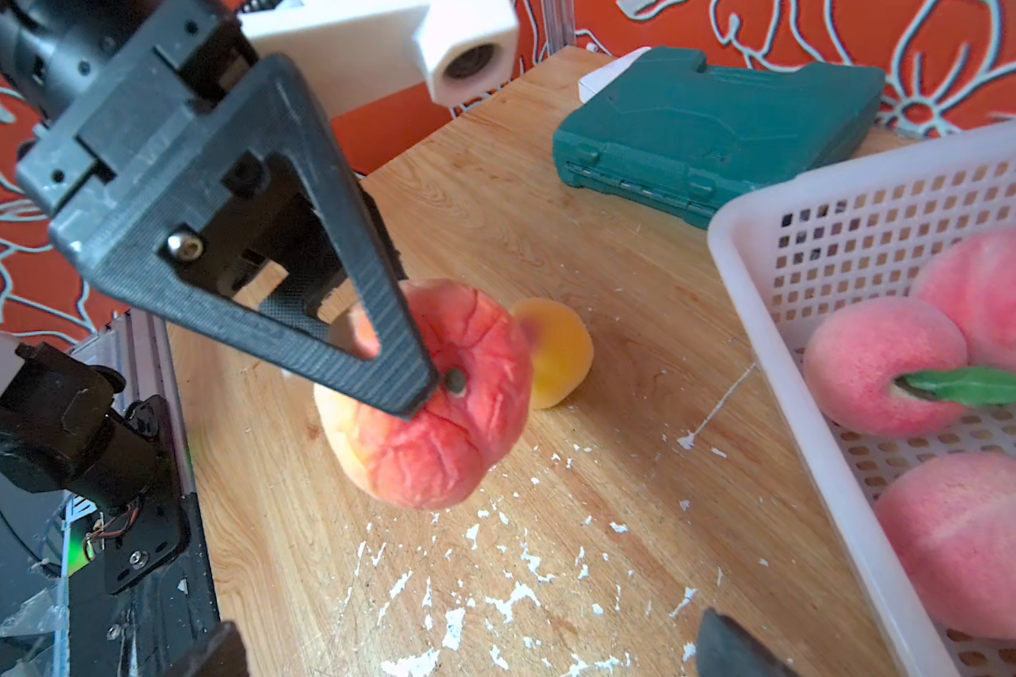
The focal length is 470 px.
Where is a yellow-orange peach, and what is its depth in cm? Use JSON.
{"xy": [557, 349], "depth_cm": 32.1}
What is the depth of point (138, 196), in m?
0.113
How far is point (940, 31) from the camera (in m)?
0.406
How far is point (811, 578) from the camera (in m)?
0.265
